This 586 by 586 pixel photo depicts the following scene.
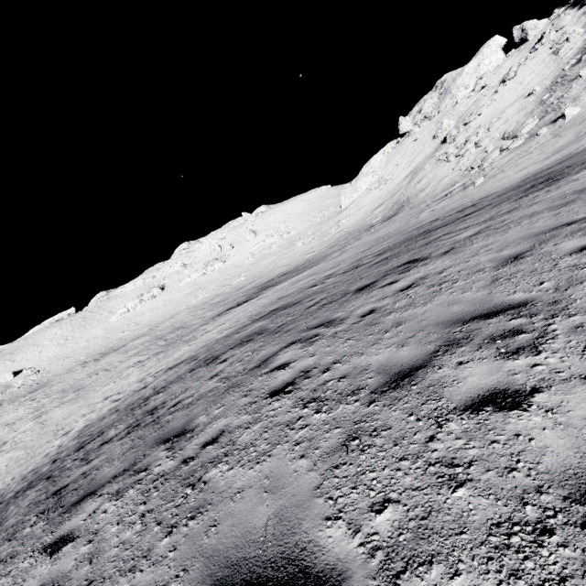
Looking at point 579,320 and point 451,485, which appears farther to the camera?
point 579,320

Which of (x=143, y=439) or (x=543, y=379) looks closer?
(x=543, y=379)

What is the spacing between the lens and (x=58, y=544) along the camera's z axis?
13.3 feet

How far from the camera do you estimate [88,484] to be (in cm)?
571

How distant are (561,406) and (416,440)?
118 centimetres

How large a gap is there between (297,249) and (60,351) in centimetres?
4959

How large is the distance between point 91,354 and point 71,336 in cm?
1401

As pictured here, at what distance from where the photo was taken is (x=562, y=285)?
4.10 m

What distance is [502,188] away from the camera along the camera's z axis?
1673 cm

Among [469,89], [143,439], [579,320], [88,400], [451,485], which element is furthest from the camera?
[469,89]

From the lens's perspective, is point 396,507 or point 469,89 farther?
point 469,89

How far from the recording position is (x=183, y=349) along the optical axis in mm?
20562

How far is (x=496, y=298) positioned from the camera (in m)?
4.56

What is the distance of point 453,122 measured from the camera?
41.4m

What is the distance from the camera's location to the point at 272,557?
228 centimetres

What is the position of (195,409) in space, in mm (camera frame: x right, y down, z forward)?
(-2180, 2610, 6551)

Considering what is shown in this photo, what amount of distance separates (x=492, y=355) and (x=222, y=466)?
358cm

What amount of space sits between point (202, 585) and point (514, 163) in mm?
28682

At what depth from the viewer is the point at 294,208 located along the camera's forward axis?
72.6 m

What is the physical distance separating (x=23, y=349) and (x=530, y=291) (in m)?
82.0

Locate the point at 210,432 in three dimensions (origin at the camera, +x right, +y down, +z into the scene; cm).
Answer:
(-140, 235, 494)

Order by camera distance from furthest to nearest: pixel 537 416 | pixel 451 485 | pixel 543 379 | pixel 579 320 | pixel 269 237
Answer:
pixel 269 237 > pixel 579 320 > pixel 543 379 > pixel 537 416 > pixel 451 485

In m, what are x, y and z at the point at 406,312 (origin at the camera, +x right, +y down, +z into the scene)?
(2.23, 0.39, 5.78)
